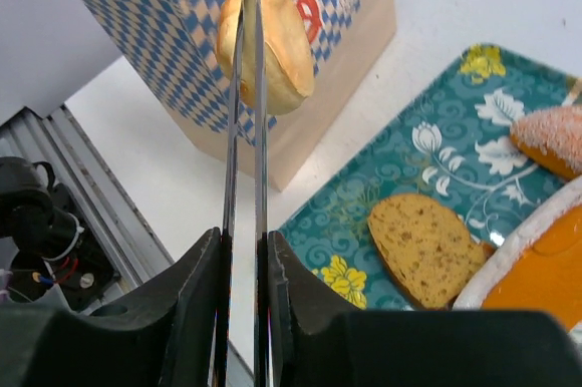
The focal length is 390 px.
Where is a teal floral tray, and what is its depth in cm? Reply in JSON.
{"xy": [447, 149], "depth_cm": 42.4}
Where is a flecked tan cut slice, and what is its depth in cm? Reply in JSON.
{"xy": [431, 256], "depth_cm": 35.5}
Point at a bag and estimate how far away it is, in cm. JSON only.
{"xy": [157, 0], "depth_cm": 25.2}
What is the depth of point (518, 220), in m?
0.370
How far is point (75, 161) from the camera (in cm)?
60.8
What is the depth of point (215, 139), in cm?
43.7
